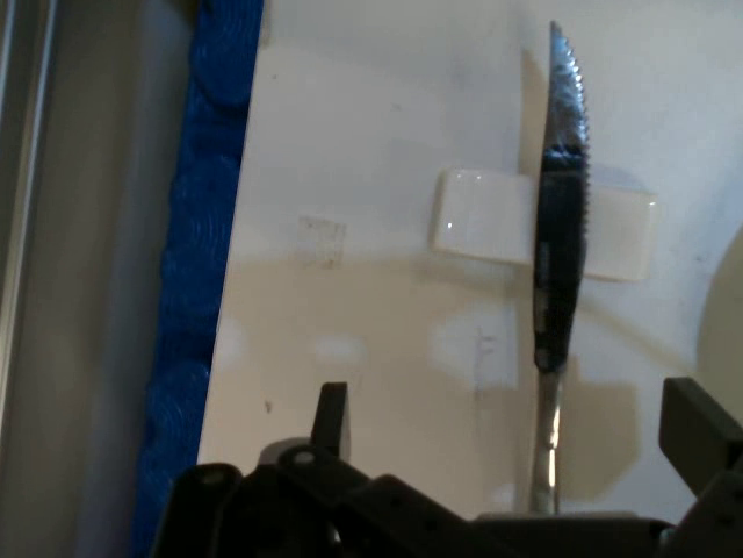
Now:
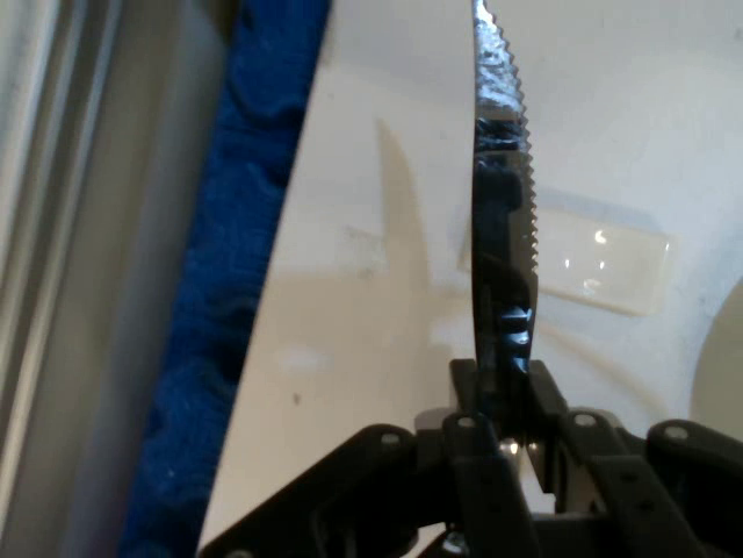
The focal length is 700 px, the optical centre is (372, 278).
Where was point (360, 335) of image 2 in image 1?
[330, 331]
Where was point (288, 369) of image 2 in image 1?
[257, 374]
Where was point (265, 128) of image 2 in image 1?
[234, 117]
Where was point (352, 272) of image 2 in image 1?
[315, 264]
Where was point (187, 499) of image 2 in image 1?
hidden
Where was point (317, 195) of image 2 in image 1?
[270, 185]
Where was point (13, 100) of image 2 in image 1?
out of view
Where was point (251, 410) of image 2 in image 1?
[222, 421]
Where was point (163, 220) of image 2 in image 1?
[138, 222]
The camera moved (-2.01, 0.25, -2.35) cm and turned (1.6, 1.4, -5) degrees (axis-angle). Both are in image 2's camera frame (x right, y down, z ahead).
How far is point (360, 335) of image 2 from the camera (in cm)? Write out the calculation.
Match in image 1: (330, 331)
Lens distortion: small
With the camera's turn undone = (330, 331) rotated by (-1.6, -1.4, 5) degrees = (307, 346)
Parallax in x = 307 − 360 = -53 px
Pixels from centre = 307 − 372 = -65 px
Depth = (focal length × move right − pixels from centre × move ahead) / parallax = (700 × (-2.01) − (-65) × (-2.35)) / (-53) = (-1407 − 152.75) / (-53) = -1559.75 / (-53) = 29.4 cm
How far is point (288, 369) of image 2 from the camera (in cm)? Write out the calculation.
Match in image 1: (257, 374)
Lens distortion: small
With the camera's turn undone = (257, 374) rotated by (-1.6, -1.4, 5) degrees = (230, 383)
Parallax in x = 230 − 288 = -58 px
Pixels from centre = 230 − 372 = -142 px
Depth = (focal length × move right − pixels from centre × move ahead) / parallax = (700 × (-2.01) − (-142) × (-2.35)) / (-58) = (-1407 − 333.7) / (-58) = -1740.7 / (-58) = 30.0 cm
